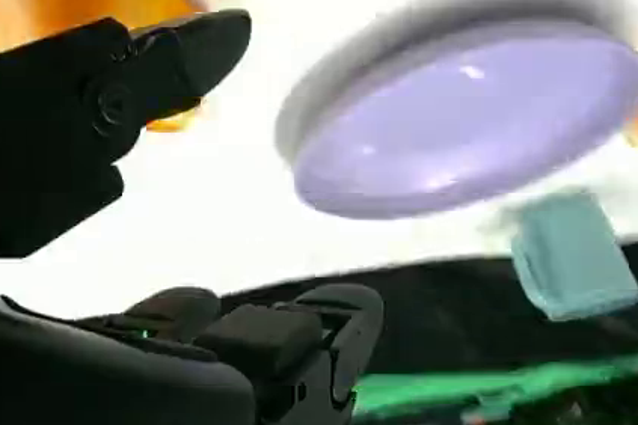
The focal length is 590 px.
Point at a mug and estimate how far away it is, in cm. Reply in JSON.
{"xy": [569, 256], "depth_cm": 51.4}
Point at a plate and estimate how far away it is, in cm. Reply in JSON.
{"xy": [462, 122], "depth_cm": 36.0}
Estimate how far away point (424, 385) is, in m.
0.947
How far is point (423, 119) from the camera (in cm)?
34.6
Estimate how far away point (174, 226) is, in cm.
43.9
